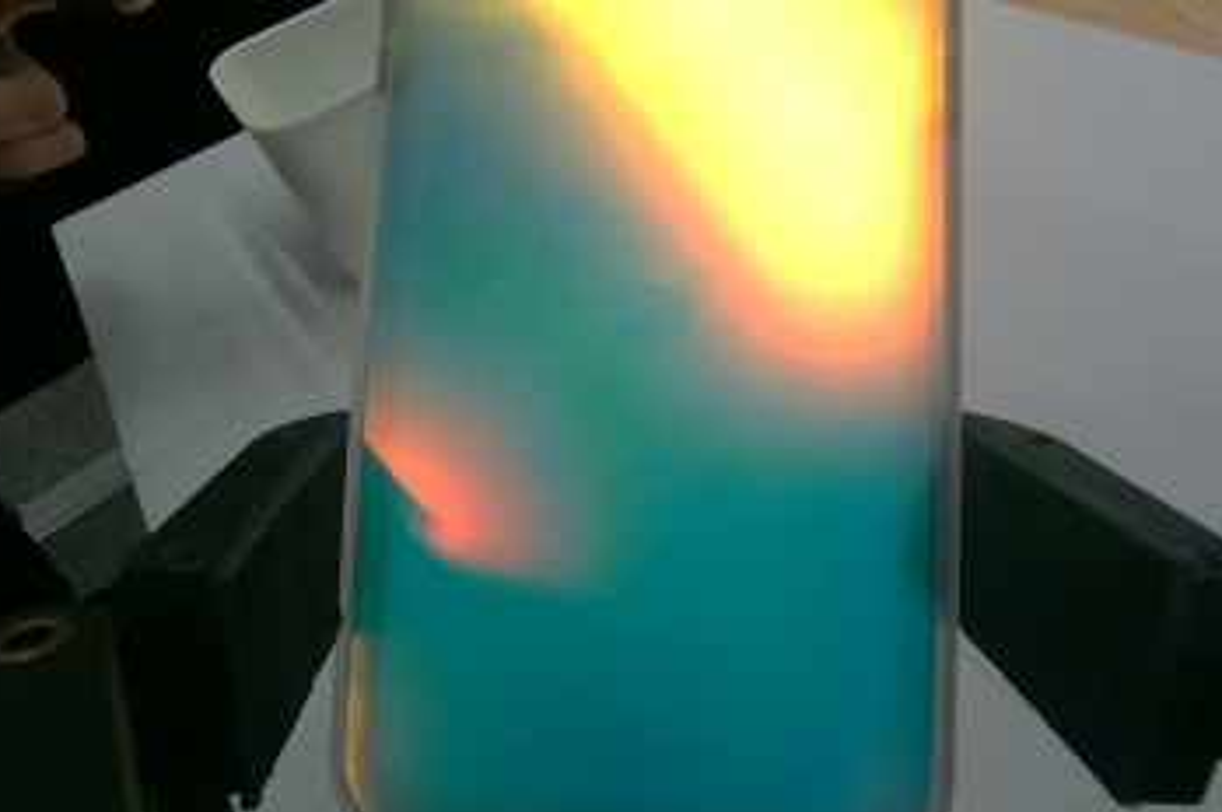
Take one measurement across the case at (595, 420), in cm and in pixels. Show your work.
Physical size ≈ 6.5 cm
Opposite edges: (355, 420), (957, 420)
Size in the image = 957 − 355 = 602 px
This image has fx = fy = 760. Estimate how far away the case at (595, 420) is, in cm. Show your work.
Depth = focal length × physical size ÷ size in the image = 760 × 6.5 ÷ 602 = 8.2 cm
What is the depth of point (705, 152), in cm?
8.3
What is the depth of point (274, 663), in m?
0.068
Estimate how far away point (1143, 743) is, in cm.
6.5
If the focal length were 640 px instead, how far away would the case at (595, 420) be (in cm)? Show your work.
Depth = focal length × physical size ÷ size in the image = 640 × 6.5 ÷ 602 = 6.9 cm
